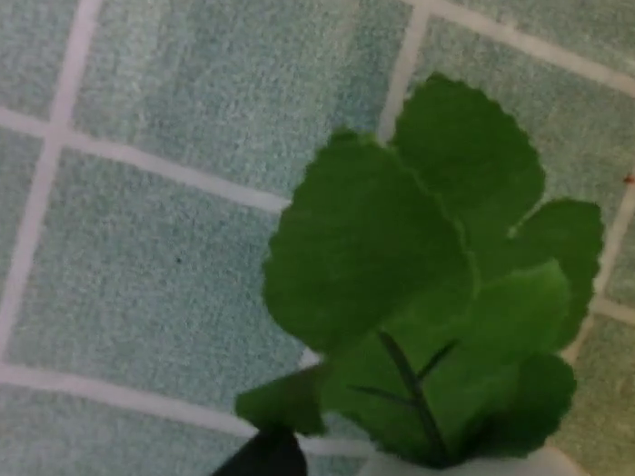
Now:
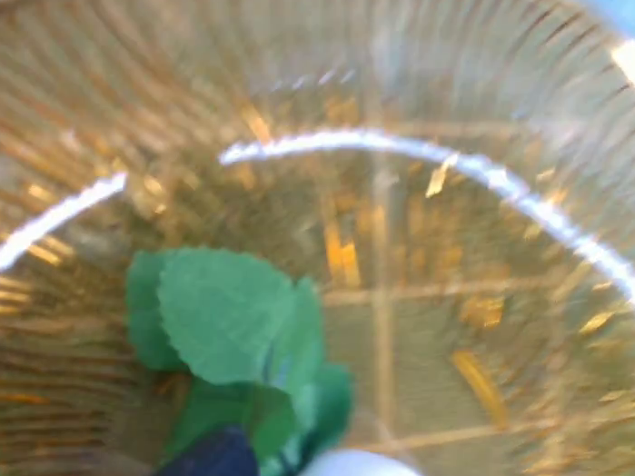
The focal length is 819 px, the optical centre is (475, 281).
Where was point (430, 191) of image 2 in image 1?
out of view
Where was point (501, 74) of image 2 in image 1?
out of view
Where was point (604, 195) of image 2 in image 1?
out of view
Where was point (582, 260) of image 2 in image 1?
out of view
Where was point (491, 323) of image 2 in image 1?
out of view
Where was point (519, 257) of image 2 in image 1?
out of view
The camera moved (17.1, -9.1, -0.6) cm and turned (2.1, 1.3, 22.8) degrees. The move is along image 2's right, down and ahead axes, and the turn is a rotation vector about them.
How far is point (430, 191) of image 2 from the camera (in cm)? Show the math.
In image 1: out of view, so can't triangulate
Estimated depth ≈ 19.3 cm
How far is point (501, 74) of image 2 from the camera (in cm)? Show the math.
In image 1: out of view, so can't triangulate
Estimated depth ≈ 17.9 cm
